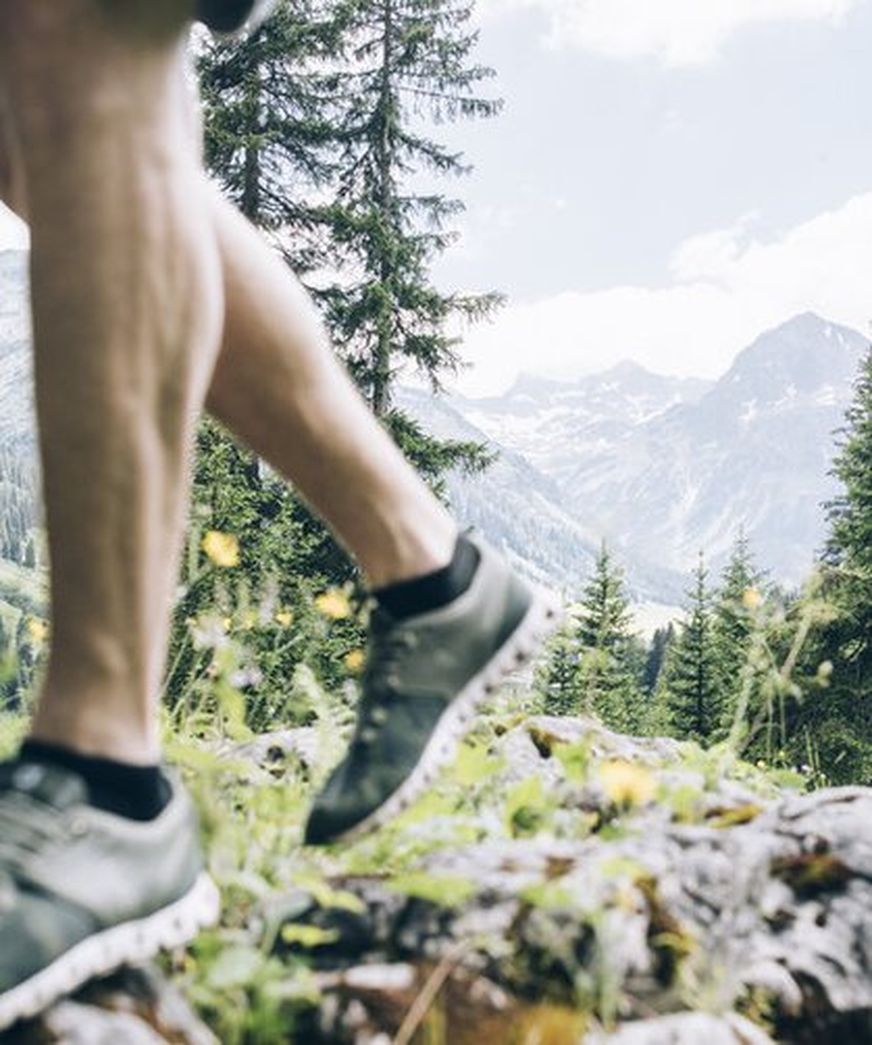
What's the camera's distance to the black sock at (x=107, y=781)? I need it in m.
Approx. 1.14 metres
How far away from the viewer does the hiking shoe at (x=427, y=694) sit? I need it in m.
Approx. 1.30 metres
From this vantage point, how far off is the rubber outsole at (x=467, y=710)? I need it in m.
Approx. 1.32 metres
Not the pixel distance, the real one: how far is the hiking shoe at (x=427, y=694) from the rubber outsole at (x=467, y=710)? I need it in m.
Approx. 0.04 metres
